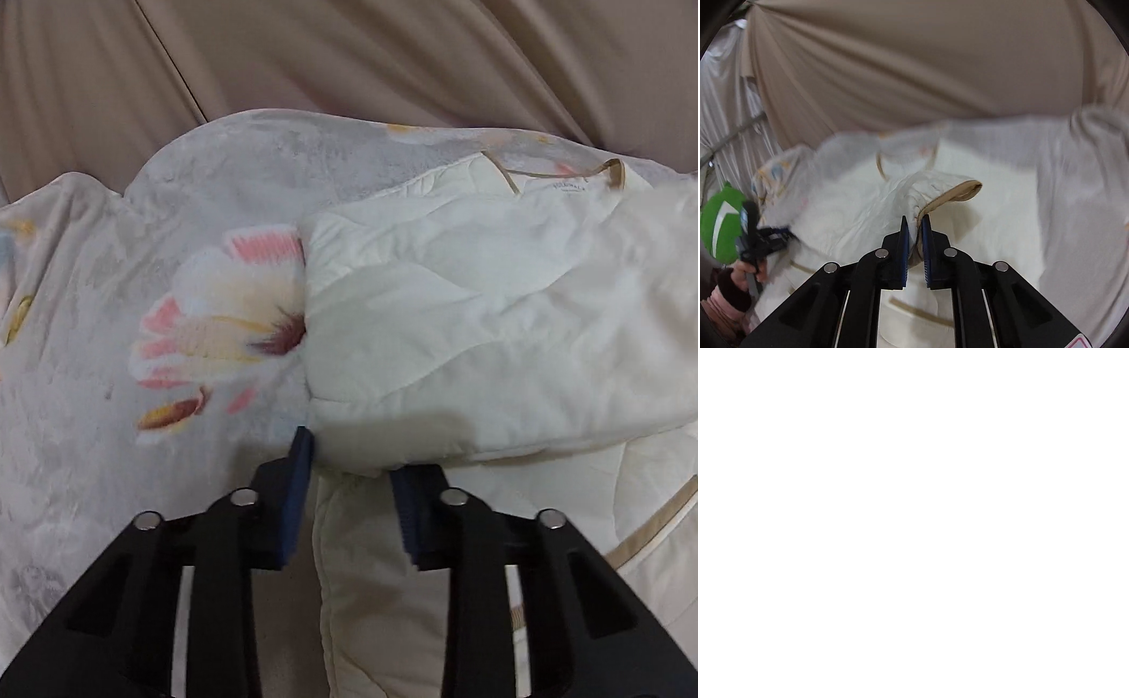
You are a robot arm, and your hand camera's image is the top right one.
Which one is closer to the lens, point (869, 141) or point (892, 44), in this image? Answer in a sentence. It looks like point (892, 44) is nearer.
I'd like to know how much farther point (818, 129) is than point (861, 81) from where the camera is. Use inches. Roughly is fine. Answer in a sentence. My estimate is 7 inches.
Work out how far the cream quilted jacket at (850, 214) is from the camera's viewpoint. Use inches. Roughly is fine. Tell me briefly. Roughly 13 inches.
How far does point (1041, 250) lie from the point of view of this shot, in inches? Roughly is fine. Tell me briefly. About 7 inches from the camera.
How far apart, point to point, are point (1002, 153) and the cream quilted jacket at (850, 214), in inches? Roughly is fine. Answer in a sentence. They're about 14 inches apart.
